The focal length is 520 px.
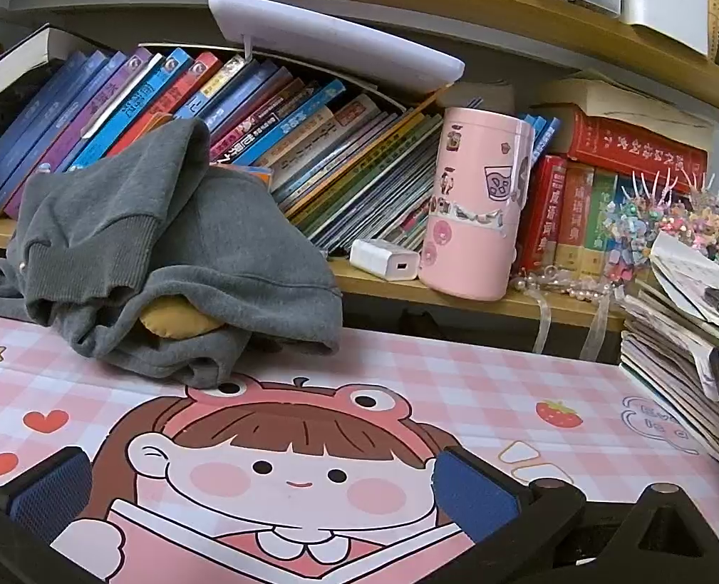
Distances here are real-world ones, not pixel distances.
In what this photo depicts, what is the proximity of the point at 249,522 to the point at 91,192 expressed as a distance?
0.808ft

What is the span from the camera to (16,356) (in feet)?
0.950

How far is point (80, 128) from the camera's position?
469 mm

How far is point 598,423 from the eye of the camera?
1.151 feet

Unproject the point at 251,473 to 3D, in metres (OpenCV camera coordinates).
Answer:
(-0.049, 0.085, 0.235)

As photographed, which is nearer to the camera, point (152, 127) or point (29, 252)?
point (29, 252)

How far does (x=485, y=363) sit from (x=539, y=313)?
97 millimetres

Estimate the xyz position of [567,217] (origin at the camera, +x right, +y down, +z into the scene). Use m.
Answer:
(0.248, -0.088, 0.592)

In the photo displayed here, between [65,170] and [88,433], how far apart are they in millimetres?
353

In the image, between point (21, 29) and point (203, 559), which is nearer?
point (203, 559)

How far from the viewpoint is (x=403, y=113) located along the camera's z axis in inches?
18.82

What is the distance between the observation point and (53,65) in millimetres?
443

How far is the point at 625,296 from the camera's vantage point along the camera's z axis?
47.2 cm

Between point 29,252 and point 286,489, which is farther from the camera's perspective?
point 29,252

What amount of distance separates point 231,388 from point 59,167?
1.110ft

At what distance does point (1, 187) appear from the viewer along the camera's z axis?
47.3cm

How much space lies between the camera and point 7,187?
1.555ft

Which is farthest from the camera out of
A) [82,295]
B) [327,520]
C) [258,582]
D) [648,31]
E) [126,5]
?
[126,5]

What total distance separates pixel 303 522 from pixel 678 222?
50.6 cm

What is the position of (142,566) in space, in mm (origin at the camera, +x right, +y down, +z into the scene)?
(-76, 100, 163)

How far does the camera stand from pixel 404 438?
0.961 ft

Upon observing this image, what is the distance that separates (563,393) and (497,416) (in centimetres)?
9.1

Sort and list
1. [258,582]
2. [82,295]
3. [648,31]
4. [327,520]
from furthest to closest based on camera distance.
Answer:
[648,31], [82,295], [327,520], [258,582]
